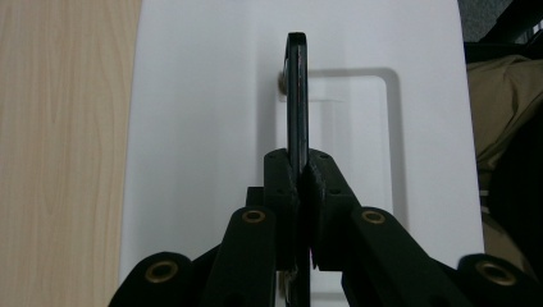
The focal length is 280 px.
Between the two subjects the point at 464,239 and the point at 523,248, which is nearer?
the point at 464,239

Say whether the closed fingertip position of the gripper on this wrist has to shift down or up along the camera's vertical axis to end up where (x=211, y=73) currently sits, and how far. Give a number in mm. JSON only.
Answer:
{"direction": "up", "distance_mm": 47}

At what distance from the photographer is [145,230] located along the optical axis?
124 millimetres

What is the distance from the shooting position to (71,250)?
292mm

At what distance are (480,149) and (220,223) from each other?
1.239 ft

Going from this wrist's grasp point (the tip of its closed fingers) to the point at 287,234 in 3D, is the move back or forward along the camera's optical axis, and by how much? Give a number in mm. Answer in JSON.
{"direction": "back", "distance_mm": 35}

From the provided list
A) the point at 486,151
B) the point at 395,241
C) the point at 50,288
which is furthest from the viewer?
the point at 486,151

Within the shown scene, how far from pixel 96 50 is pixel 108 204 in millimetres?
175

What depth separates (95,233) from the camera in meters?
0.292

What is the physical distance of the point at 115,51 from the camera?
1.032 feet

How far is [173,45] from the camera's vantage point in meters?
0.138

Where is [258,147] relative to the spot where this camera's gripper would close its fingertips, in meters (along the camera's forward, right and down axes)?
(0.017, -0.016, -0.010)

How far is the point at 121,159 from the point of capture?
0.301 metres

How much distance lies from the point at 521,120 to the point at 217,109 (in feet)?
1.302

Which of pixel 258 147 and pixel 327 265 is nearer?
pixel 327 265

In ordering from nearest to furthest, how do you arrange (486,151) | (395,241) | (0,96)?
(395,241)
(0,96)
(486,151)

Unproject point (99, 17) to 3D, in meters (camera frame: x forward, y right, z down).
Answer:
(0.320, -0.200, -0.159)

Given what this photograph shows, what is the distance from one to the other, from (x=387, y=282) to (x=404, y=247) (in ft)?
0.037

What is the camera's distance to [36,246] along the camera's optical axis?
0.295m

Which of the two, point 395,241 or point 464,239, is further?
point 464,239

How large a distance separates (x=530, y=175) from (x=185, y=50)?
0.388m

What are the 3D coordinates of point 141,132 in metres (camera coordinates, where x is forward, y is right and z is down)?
(0.132, -0.062, -0.010)

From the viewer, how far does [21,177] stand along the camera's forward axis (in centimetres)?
30.5

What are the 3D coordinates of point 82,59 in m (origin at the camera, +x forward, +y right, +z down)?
(0.316, -0.217, -0.108)

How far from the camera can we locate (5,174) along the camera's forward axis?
0.307m

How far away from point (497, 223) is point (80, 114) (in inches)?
20.29

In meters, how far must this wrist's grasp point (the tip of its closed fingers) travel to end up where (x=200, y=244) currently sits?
0.054
